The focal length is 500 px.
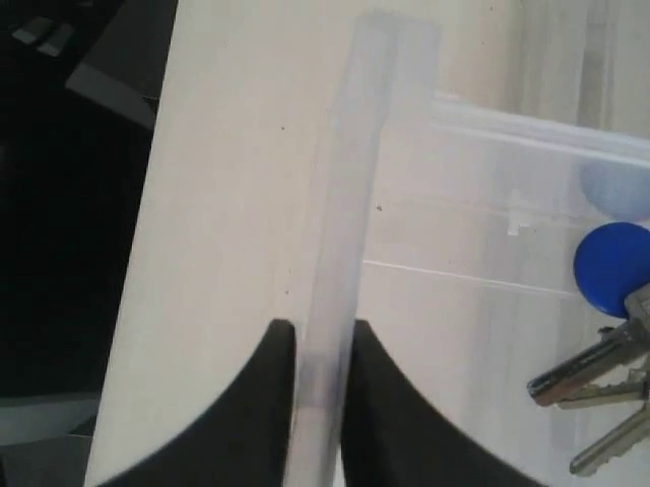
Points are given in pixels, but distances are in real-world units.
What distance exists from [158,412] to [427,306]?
167mm

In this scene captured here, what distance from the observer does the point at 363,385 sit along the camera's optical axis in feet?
0.290

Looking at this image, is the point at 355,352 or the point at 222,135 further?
the point at 222,135

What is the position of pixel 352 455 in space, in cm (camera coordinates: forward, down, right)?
(9.3, 4.3, 0.5)

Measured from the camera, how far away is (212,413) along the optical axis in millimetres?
77

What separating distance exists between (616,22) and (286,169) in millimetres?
270

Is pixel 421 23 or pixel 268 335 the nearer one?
pixel 268 335

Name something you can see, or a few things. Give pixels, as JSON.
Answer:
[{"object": "keys", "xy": [583, 371]}, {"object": "round blue fob", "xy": [611, 268]}]

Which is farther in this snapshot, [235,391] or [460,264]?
[460,264]

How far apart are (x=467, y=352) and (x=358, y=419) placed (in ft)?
0.784

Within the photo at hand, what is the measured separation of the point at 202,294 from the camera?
0.290 m

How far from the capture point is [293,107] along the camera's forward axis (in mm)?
317

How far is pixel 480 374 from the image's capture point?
1.006 feet

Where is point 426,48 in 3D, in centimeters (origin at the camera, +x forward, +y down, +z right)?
(34.0, -11.9, 6.9)

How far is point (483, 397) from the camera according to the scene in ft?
0.996

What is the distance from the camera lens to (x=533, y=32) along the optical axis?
0.357 meters

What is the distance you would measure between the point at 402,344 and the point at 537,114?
0.600 feet

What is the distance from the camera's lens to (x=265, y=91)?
31.6 cm
